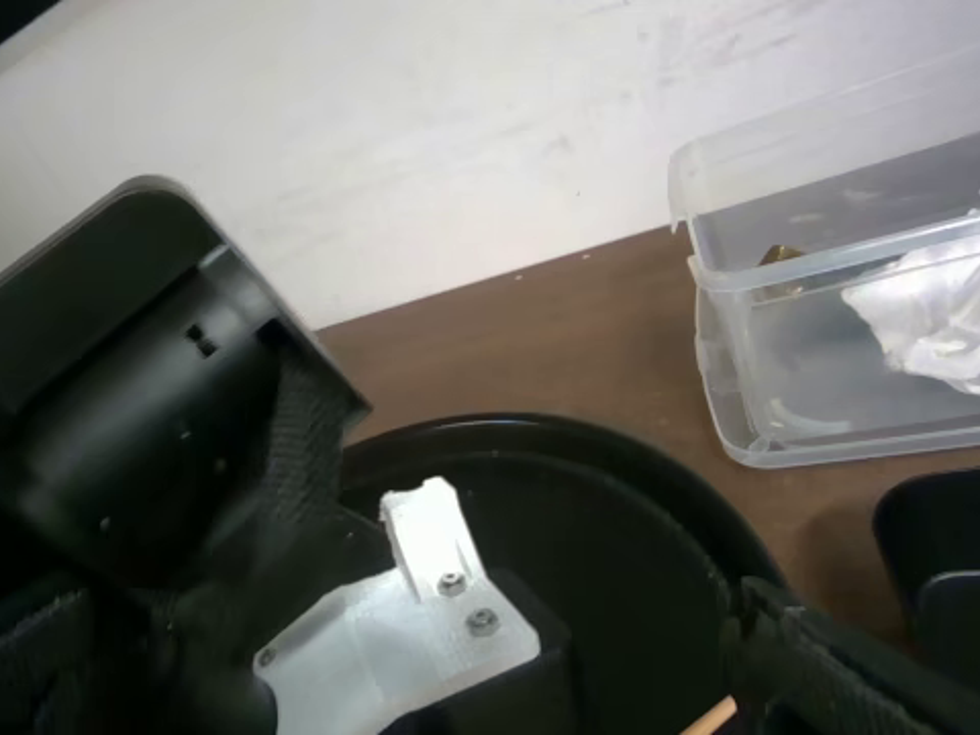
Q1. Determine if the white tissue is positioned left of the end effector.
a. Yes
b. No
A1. b

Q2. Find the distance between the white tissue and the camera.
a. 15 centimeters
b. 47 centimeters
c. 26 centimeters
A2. c

